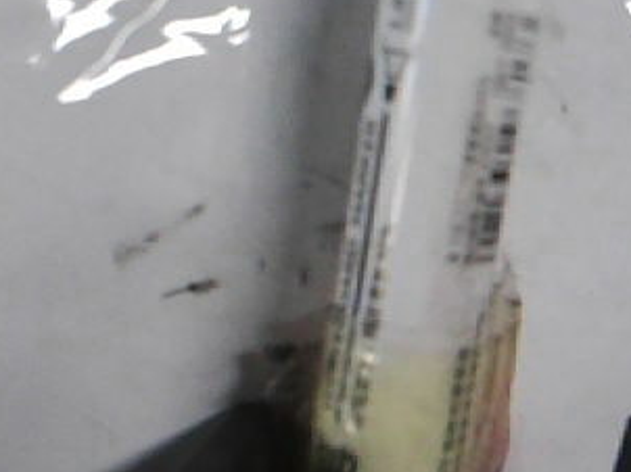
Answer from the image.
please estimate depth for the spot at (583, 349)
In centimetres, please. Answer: 13.7
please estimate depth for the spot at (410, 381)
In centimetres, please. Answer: 10.5
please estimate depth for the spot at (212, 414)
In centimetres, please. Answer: 11.6
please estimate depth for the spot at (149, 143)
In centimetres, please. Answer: 10.2
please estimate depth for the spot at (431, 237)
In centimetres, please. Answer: 10.2
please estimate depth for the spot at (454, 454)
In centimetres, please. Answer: 10.8
